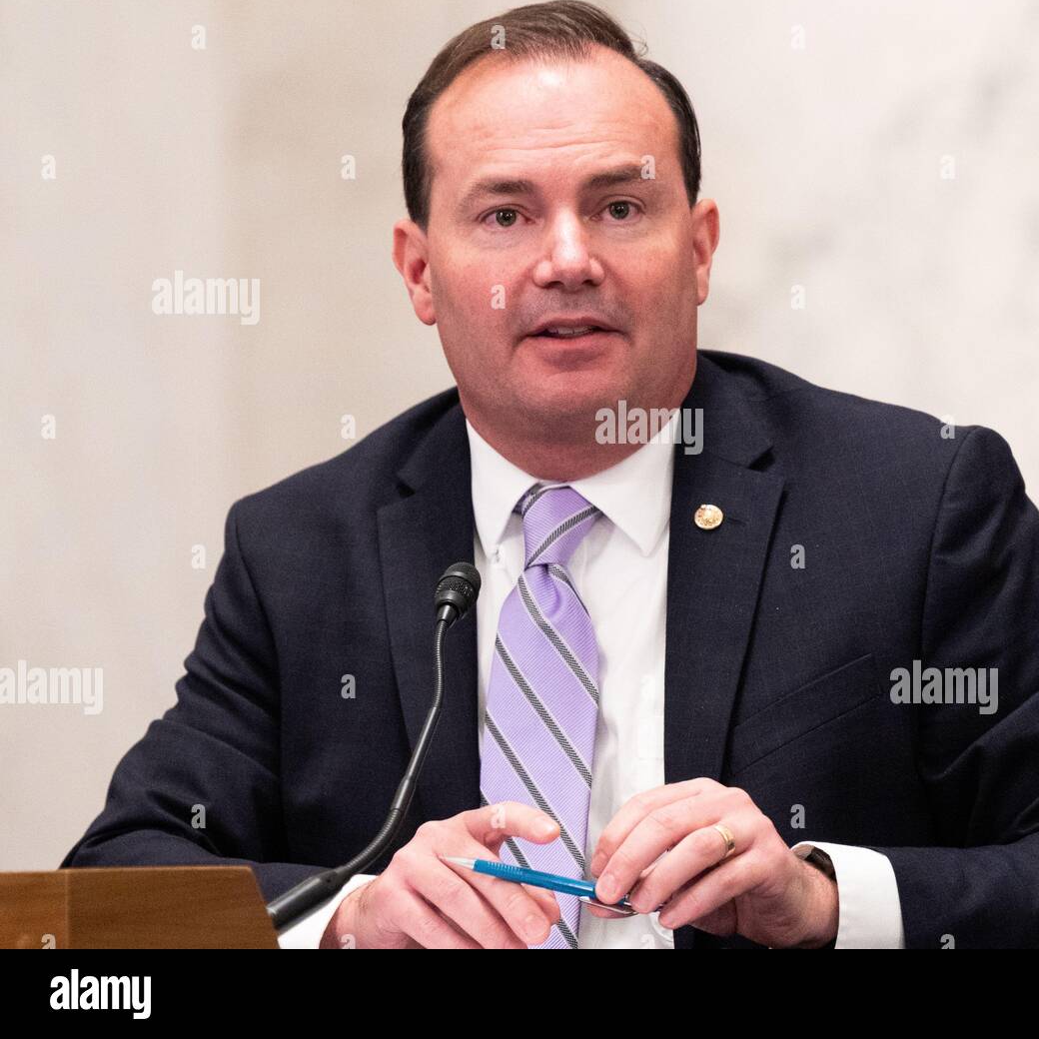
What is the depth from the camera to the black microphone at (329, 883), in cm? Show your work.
Edges: (474, 567), (280, 935)
True size parallel to the image plane ≈ 20.8 cm
Apparent size = √((474 - 280)² + (935 - 567)²) = 416 px
Focal length ≈ 6040 px
Distance = focal length × true size / apparent size = 6040 × 20.8 / 416 = 302.0 cm
